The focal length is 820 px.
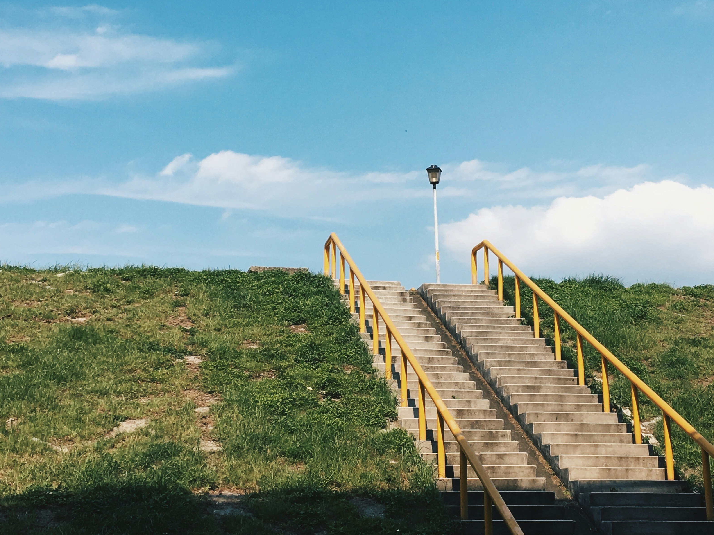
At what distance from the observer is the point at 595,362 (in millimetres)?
14573

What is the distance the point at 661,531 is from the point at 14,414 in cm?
883

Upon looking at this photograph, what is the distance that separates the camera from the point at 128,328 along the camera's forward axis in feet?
50.5

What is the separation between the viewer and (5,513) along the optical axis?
9252 mm

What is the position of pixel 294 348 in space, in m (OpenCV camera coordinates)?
(-1.12, 1.46, 14.73)

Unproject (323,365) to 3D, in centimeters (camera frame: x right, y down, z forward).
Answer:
(-57, 167, 1398)

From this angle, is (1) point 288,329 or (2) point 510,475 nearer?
(2) point 510,475

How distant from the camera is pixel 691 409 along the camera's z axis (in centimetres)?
1322

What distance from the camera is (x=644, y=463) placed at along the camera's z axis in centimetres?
1138

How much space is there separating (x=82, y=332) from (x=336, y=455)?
20.5 feet

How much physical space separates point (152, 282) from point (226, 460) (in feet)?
27.4

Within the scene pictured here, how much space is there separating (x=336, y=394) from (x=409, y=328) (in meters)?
2.99

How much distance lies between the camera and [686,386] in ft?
46.2

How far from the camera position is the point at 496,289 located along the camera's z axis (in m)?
18.4

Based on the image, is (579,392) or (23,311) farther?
(23,311)

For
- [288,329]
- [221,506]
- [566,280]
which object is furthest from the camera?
[566,280]

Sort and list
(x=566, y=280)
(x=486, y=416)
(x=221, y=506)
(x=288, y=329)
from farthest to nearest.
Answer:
(x=566, y=280) → (x=288, y=329) → (x=486, y=416) → (x=221, y=506)

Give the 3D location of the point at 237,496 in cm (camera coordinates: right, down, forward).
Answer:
(-145, 278, 996)

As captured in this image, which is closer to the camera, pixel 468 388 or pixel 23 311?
pixel 468 388

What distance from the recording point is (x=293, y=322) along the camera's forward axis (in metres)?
16.1

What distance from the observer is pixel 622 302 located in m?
18.6

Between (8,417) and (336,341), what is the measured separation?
5.70m

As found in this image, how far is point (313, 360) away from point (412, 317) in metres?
2.76
